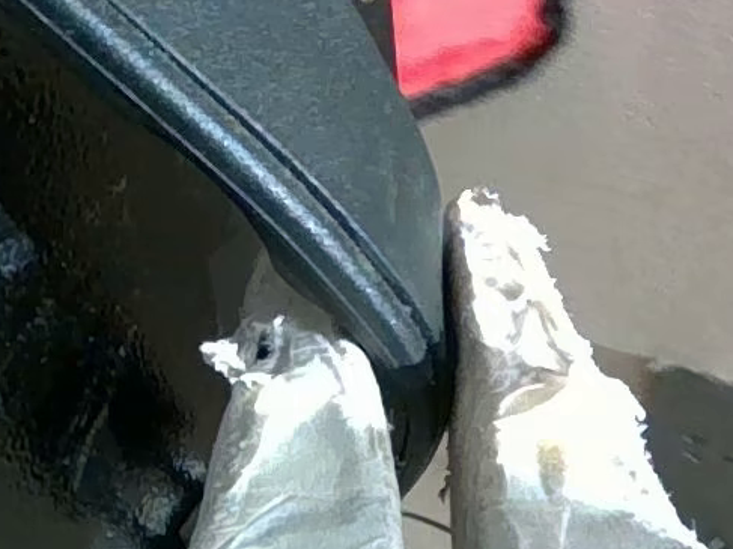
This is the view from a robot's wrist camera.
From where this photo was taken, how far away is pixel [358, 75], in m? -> ~0.107 m
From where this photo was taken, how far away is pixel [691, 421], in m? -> ~0.468 m
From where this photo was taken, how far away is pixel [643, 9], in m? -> ~0.344 m
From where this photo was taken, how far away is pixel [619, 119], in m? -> ~0.379 m
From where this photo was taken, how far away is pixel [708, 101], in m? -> ~0.357 m
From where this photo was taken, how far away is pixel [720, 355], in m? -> ~0.444 m
